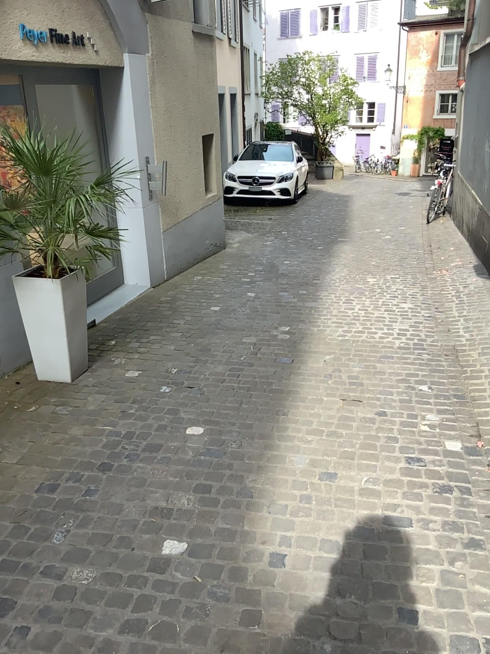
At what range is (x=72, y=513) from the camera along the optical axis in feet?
8.17

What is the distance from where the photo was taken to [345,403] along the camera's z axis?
347cm

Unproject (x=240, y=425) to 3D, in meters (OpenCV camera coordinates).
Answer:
(-0.02, 0.54, 3.23)

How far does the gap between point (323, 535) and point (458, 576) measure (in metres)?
0.51

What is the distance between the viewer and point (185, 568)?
85.5 inches

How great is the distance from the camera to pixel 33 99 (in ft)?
14.3

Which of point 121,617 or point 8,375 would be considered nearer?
point 121,617

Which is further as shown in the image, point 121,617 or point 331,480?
point 331,480

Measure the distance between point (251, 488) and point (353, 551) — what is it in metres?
0.58

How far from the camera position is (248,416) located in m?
3.32

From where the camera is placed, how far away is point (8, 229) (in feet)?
11.0

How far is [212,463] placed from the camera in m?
2.86

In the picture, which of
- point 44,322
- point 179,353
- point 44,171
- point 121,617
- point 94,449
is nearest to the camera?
point 121,617

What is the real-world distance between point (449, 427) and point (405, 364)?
2.90ft

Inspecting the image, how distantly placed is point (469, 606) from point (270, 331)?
9.39 ft

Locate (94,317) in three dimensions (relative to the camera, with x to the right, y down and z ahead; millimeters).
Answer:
(-1242, -79, 4852)

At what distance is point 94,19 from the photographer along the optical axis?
4695 mm

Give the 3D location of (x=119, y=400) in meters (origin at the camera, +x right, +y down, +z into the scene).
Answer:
(-0.75, 0.44, 3.52)

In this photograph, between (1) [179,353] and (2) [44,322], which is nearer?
(2) [44,322]

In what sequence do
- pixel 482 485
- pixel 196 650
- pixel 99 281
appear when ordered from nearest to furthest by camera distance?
pixel 196 650, pixel 482 485, pixel 99 281

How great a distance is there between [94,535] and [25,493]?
0.47 meters

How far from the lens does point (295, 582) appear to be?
211 centimetres

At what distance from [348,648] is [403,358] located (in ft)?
8.29
